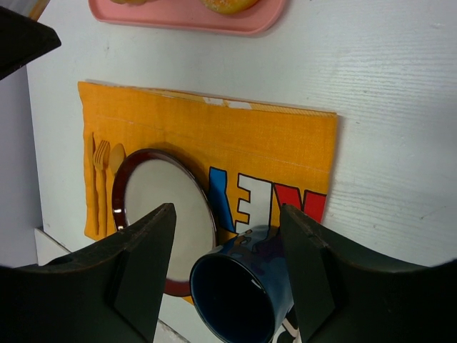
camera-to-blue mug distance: 291 mm
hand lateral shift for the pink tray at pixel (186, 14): left 46 mm
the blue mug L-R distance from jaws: right 15 mm
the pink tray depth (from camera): 313 mm
